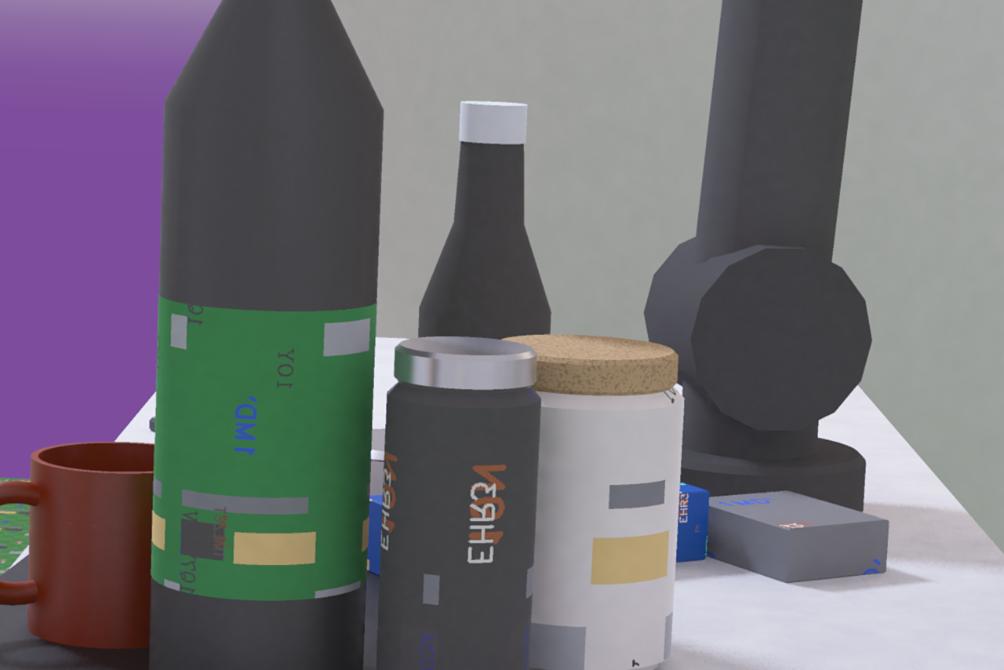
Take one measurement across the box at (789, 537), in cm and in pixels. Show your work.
Real size ≈ 9.0 cm
Edges: (708, 533), (887, 542)
Apparent size = √((887 − 708)² + (542 − 533)²) = 179 px
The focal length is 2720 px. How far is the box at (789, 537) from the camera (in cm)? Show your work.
Depth = focal length × real size / apparent size = 2720 × 9.0 / 179 = 136.8 cm
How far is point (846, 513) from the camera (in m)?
1.37
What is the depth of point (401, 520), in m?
1.06
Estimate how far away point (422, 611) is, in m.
1.06
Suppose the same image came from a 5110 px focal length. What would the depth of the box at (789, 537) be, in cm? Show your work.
Depth = focal length × real size / apparent size = 5110 × 9.0 / 179 = 256.9 cm
